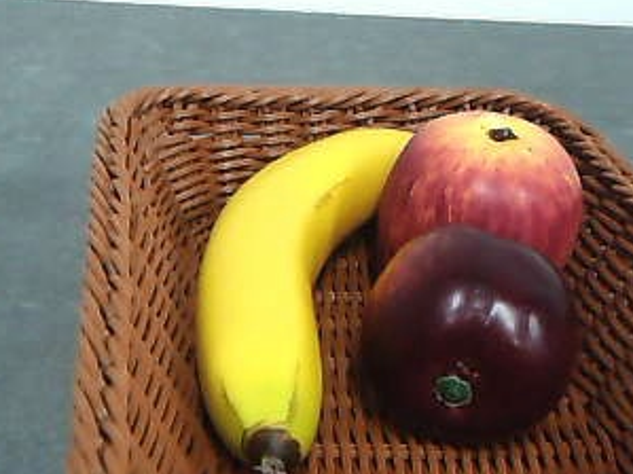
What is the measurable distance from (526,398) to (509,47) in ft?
1.489

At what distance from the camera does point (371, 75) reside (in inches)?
24.41

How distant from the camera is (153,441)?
234mm

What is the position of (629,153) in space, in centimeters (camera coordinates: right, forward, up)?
(16.9, 54.5, 4.5)

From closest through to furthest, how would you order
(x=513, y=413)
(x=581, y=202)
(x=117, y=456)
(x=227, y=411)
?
(x=117, y=456) < (x=227, y=411) < (x=513, y=413) < (x=581, y=202)

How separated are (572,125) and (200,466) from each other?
21.6cm

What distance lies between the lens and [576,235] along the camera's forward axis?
350 mm

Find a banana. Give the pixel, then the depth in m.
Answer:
[263, 293], 0.293 m

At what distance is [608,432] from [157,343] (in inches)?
5.73

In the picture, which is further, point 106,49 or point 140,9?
point 140,9

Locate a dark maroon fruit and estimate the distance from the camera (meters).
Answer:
(471,329), 0.276 meters

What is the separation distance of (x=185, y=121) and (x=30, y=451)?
157 mm

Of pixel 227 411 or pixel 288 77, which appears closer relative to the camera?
pixel 227 411

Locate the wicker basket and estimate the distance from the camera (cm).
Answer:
[147,417], 23.8 cm

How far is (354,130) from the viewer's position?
1.298 ft

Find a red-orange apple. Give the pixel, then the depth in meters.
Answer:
[483,178], 0.326 meters

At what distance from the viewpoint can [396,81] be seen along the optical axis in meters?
0.616

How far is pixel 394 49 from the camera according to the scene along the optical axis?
67.1cm

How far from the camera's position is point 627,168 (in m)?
0.366

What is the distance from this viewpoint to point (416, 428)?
0.970 feet

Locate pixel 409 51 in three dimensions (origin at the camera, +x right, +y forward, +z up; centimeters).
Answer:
(6.2, 66.9, 12.5)
